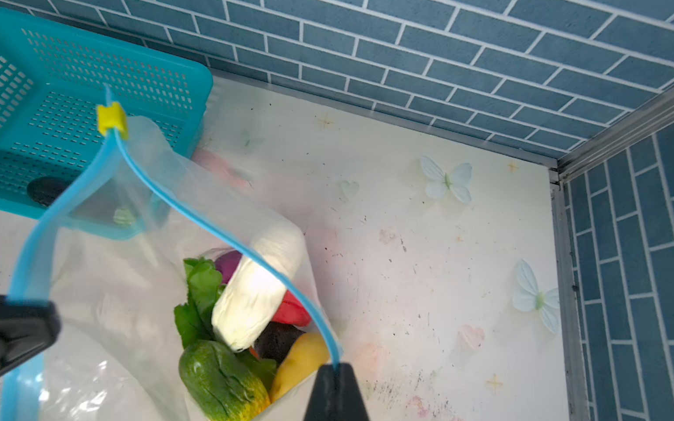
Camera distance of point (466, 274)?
Somewhere near 509 mm.
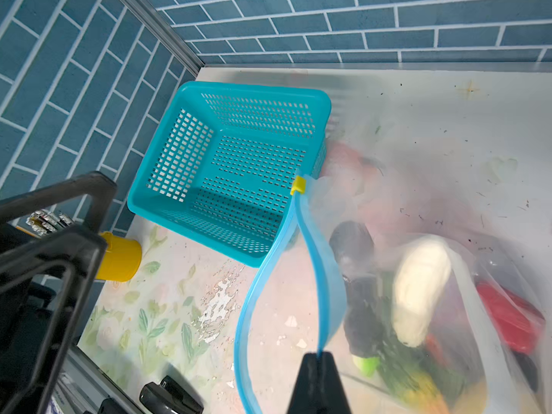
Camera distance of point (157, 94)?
Somewhere near 742 mm.
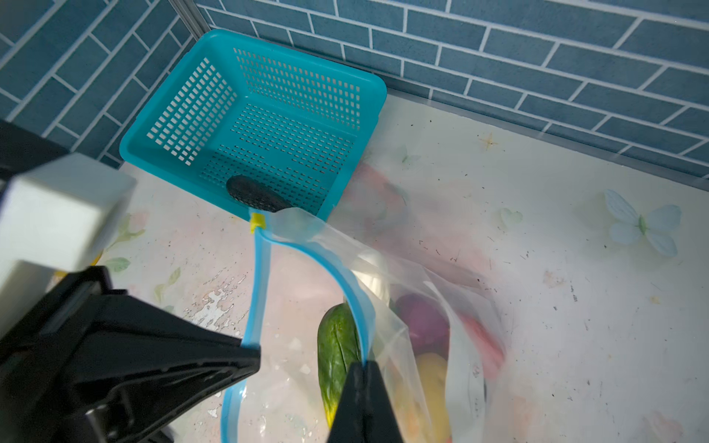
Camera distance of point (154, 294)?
Somewhere near 421 mm.
